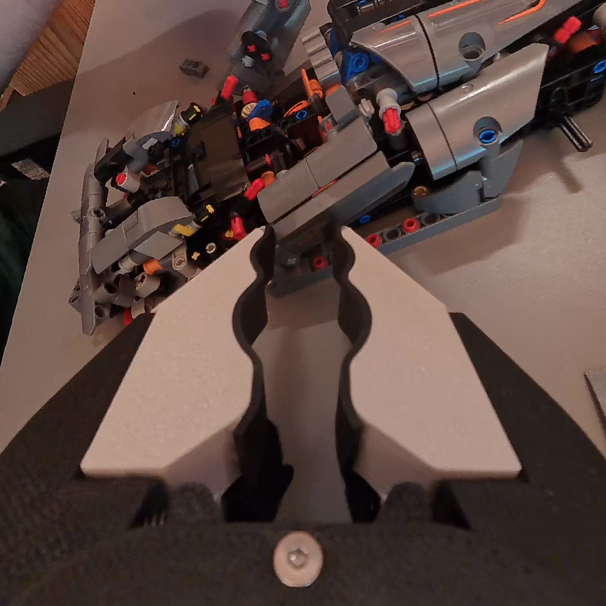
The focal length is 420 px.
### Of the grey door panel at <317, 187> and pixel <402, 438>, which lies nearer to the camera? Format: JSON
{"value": "pixel <402, 438>"}

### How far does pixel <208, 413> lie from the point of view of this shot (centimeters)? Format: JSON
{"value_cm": 7.3}

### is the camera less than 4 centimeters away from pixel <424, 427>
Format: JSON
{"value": false}

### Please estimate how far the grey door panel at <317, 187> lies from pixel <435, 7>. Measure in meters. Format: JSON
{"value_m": 0.070}

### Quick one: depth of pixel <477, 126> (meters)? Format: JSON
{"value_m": 0.130}

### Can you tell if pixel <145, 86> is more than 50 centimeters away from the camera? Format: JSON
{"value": false}

